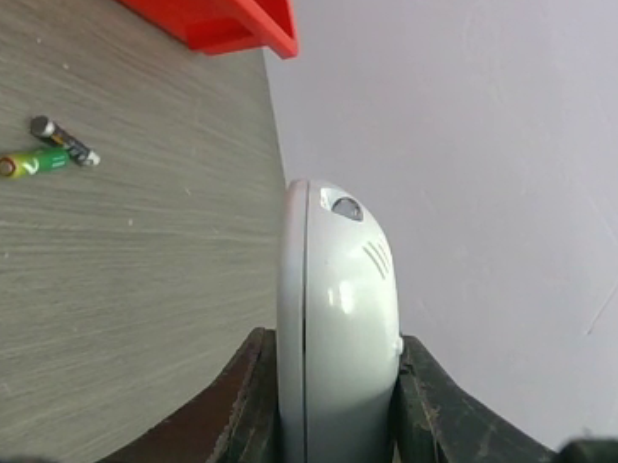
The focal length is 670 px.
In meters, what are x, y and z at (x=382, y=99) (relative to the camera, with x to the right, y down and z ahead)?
(0.086, -0.152, 0.777)

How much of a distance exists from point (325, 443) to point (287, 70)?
73.7 cm

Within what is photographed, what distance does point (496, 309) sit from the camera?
2.408 ft

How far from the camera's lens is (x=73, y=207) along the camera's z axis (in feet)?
1.125

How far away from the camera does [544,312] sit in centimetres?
72.3

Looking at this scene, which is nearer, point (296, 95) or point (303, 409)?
point (303, 409)

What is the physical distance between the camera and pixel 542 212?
73.0 centimetres

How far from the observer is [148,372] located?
379 millimetres

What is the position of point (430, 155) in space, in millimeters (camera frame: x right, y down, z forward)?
(139, -87, 761)

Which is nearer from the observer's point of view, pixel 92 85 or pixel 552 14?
pixel 92 85

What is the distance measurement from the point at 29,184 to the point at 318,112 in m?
0.513

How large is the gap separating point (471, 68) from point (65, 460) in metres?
0.619

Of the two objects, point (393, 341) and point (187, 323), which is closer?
point (393, 341)

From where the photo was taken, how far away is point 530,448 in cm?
8.0

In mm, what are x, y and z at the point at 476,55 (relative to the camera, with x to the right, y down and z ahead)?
(191, -200, 758)

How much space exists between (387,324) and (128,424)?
0.278 m

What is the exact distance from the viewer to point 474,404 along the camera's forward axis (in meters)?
0.099

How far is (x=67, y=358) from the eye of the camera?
31.0cm

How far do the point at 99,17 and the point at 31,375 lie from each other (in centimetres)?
22.5

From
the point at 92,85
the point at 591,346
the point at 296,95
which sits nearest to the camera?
the point at 92,85

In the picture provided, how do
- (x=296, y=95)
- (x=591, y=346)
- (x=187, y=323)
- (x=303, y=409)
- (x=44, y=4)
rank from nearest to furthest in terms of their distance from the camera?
(x=303, y=409)
(x=44, y=4)
(x=187, y=323)
(x=591, y=346)
(x=296, y=95)

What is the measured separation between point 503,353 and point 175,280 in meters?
0.434

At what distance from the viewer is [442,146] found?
2.489 feet
